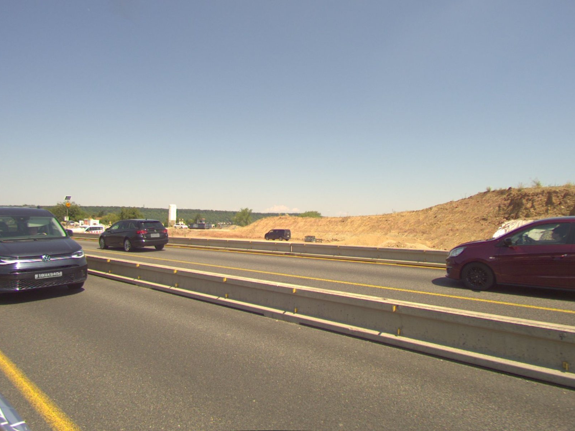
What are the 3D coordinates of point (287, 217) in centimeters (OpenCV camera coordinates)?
(2, 50, 7574)

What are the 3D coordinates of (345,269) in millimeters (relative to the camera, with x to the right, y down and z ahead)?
(1621, 1480, 10190)

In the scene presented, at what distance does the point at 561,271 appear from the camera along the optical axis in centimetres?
648

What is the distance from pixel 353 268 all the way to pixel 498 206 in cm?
3571

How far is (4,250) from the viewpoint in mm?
7245

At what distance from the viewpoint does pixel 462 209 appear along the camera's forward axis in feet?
151

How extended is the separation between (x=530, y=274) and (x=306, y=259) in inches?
285

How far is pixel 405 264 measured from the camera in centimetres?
1126

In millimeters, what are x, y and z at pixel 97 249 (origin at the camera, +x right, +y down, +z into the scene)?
(-9782, 1728, 18107)

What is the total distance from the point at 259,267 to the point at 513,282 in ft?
21.3

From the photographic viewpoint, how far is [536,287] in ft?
22.8

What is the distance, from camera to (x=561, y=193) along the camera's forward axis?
112ft

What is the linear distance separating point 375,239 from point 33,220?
43.3 m

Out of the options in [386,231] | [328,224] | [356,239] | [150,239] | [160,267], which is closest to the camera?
[160,267]

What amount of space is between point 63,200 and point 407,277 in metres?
33.2

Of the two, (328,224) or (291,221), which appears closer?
(328,224)

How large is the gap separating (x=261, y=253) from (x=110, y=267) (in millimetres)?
7175

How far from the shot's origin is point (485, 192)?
45.5 metres

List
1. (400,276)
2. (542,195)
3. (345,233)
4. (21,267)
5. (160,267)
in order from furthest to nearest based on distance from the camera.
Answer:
1. (345,233)
2. (542,195)
3. (160,267)
4. (400,276)
5. (21,267)

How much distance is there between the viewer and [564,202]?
33688 mm

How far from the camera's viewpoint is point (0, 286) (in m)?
7.72

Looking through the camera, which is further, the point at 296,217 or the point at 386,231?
the point at 296,217

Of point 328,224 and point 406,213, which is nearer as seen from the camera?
point 406,213
